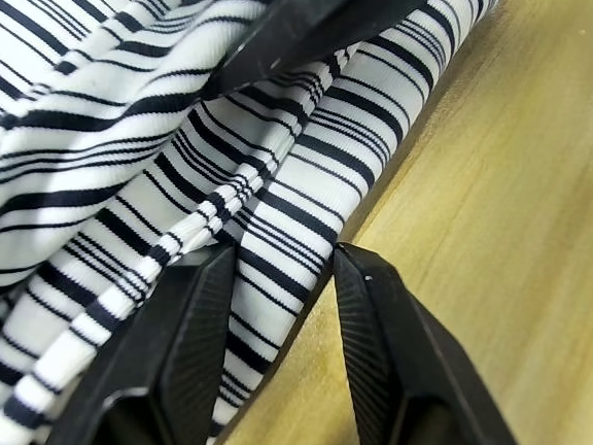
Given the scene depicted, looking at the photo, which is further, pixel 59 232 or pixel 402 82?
pixel 402 82

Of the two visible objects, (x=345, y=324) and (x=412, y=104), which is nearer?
(x=345, y=324)

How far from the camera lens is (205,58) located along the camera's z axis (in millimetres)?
78

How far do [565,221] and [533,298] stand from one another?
0.100 feet

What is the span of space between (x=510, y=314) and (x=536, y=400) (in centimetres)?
2.6

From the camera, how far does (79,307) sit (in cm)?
8.1

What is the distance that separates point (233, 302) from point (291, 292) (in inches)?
0.71

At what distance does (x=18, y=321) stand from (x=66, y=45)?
0.269ft

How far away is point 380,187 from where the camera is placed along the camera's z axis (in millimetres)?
117

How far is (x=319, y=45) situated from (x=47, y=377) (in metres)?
0.097

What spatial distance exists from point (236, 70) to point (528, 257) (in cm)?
11.2

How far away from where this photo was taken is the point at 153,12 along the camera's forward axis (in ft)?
0.334

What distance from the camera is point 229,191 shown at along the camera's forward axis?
9.1 centimetres

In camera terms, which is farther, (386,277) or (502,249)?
(502,249)

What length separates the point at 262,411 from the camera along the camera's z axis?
0.097 metres

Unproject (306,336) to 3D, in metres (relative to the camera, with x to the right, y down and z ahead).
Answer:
(0.003, 0.039, 0.104)

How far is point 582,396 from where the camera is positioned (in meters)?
0.095

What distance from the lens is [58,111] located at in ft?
0.257

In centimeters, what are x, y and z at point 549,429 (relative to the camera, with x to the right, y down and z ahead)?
(7.8, 6.4, 9.4)

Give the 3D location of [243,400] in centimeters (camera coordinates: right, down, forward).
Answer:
(-1.7, 5.6, 9.7)

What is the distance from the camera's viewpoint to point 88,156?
0.079 metres
